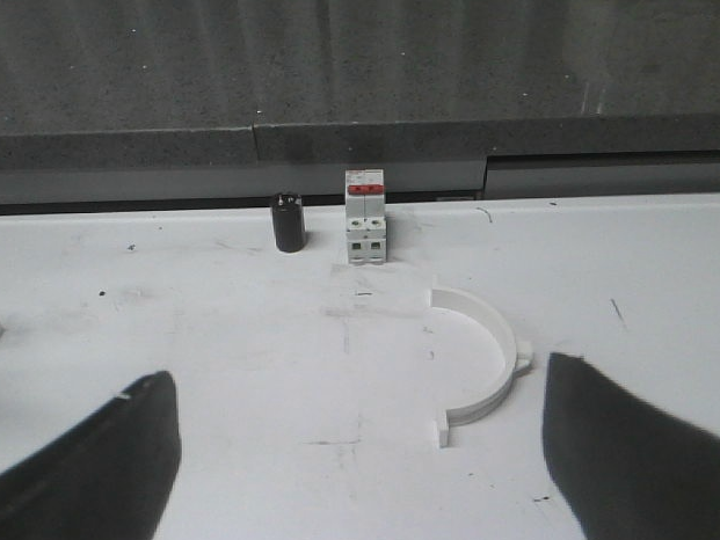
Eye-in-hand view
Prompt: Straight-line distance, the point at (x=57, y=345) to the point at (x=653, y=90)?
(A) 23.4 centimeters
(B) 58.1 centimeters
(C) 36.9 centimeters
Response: (B) 58.1 centimeters

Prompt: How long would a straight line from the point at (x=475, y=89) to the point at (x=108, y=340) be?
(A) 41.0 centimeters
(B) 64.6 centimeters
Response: (A) 41.0 centimeters

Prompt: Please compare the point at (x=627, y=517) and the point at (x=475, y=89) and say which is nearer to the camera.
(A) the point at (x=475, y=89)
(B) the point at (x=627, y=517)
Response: (B) the point at (x=627, y=517)

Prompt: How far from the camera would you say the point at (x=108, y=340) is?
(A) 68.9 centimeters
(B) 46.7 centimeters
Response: (B) 46.7 centimeters

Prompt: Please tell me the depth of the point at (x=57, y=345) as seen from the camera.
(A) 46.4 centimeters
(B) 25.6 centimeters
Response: (A) 46.4 centimeters

